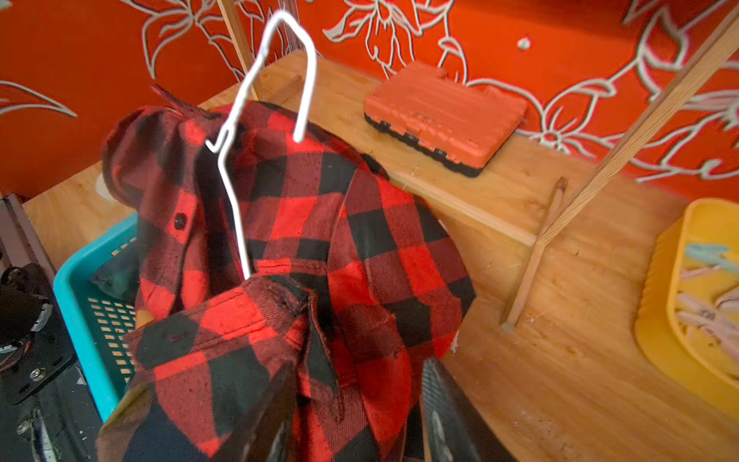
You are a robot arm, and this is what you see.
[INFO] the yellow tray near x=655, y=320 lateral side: Right
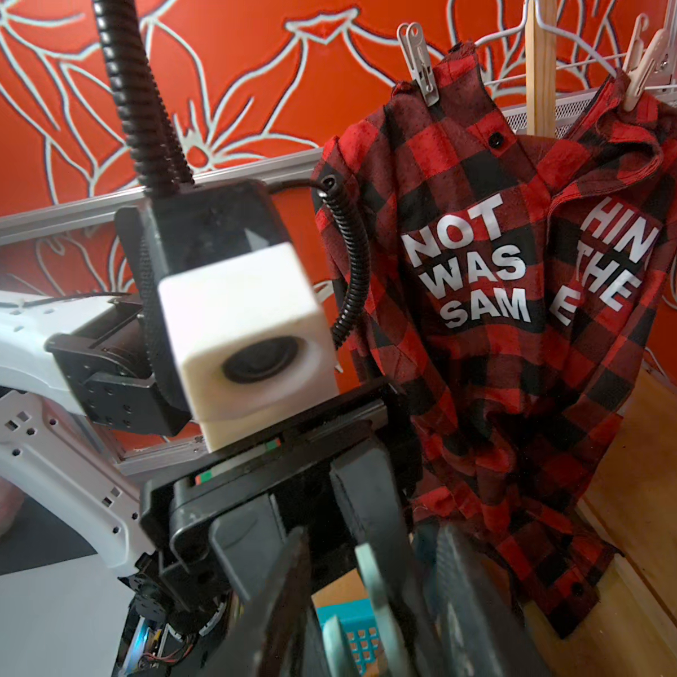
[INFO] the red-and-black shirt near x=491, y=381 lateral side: Right
